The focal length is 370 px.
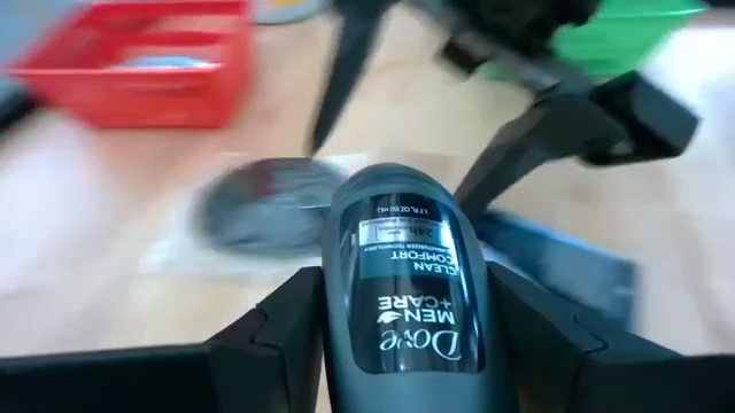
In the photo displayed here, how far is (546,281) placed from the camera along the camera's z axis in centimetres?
17.7

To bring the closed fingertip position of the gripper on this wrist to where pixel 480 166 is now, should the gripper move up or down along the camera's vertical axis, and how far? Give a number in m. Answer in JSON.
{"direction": "up", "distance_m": 0.038}

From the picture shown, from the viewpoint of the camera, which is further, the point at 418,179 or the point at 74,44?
the point at 74,44

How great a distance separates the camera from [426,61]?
0.341 meters

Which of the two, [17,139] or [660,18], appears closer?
[660,18]

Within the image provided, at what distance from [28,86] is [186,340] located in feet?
0.732

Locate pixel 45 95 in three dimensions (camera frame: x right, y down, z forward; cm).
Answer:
(-23.3, -8.2, 26.4)

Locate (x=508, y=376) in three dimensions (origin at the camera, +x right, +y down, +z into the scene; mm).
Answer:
(30, 37, 81)

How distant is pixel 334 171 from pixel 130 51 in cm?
24.7

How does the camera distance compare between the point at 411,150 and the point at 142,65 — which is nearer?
the point at 411,150

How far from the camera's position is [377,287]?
0.263 feet

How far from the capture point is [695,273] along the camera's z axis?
0.196 meters

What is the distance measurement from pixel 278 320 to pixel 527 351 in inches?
2.14

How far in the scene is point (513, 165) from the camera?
14.8 cm

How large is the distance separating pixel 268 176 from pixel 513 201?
6.35 inches

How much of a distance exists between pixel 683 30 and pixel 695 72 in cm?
7.9

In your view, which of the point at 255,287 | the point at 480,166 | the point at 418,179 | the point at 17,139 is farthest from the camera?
the point at 17,139

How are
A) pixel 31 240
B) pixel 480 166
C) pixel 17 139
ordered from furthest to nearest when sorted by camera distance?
1. pixel 17 139
2. pixel 31 240
3. pixel 480 166

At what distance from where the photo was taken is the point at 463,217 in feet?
0.334

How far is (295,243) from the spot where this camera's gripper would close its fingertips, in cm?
12.0

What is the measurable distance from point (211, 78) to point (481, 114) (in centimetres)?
19.9

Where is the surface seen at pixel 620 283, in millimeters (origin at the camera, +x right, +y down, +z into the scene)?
(121, 36, 178)

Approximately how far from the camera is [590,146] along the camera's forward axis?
14.3cm

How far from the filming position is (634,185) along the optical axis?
23.6 cm

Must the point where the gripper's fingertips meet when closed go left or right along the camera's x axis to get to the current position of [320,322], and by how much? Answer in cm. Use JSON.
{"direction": "left", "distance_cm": 2.2}

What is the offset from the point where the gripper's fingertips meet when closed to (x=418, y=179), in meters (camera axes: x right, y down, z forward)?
(0.003, -0.028, -0.006)

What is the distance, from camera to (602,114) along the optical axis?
0.445 ft
